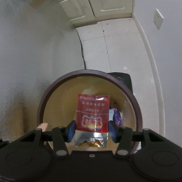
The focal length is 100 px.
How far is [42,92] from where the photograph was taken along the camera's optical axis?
335mm

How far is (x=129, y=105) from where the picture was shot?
0.693 feet

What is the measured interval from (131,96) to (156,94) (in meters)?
0.581

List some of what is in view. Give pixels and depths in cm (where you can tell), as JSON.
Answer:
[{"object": "cable", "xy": [82, 49]}, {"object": "red cigarette pack", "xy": [93, 112], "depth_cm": 14.2}]

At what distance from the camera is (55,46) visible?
449mm

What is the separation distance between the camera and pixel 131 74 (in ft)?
2.302

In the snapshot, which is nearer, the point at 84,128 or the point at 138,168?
the point at 138,168

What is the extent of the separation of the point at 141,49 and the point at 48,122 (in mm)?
796

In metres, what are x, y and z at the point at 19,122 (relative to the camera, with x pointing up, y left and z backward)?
(-0.080, 0.191, -0.222)

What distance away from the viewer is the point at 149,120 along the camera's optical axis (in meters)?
0.621

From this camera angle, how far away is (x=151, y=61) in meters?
0.643

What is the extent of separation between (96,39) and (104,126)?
0.831 metres

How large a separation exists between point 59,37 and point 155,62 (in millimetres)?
619

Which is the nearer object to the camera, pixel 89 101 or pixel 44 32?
pixel 89 101

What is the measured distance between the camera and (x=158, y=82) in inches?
23.55

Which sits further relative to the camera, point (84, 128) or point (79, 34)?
point (79, 34)

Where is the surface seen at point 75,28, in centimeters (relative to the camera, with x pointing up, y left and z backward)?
(61.1, 14.8, -87.1)

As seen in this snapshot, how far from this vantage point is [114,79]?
205 mm
